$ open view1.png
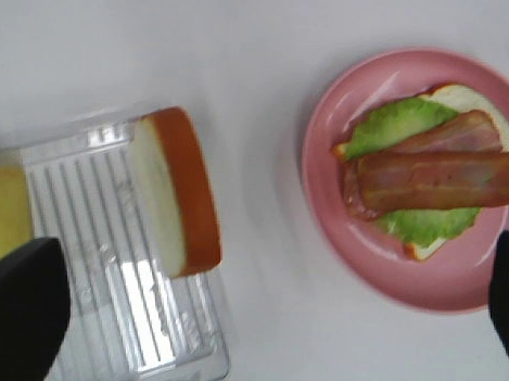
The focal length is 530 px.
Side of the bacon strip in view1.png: right.
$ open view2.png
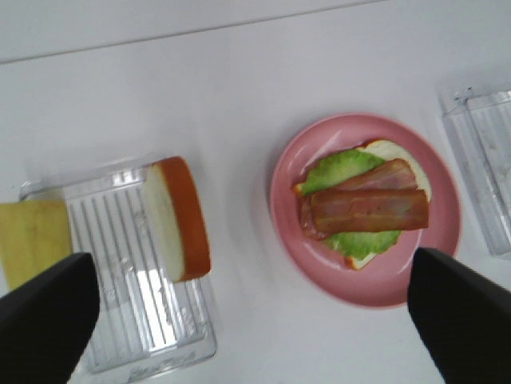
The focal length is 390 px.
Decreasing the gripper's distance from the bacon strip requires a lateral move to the right.
